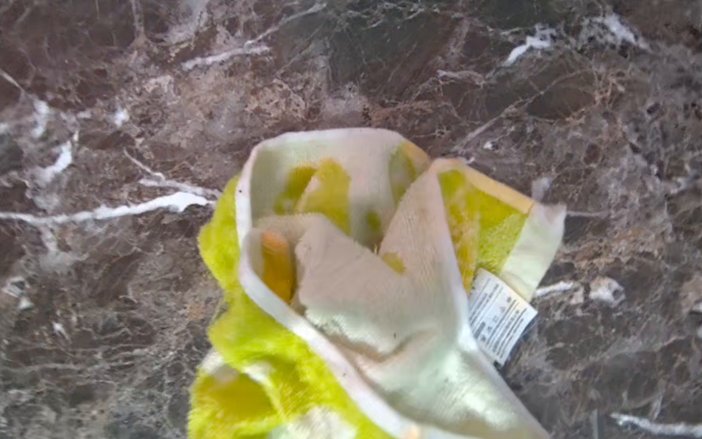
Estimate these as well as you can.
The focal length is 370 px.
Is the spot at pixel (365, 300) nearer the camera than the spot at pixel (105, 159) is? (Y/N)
Y
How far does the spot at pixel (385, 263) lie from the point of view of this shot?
approx. 15.1 centimetres
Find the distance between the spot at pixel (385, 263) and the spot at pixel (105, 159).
approx. 15.8 centimetres
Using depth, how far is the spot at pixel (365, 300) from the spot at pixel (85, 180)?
approx. 16.2 centimetres
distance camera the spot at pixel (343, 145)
approx. 18.6 centimetres
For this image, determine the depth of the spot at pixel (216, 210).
approx. 17.5 centimetres
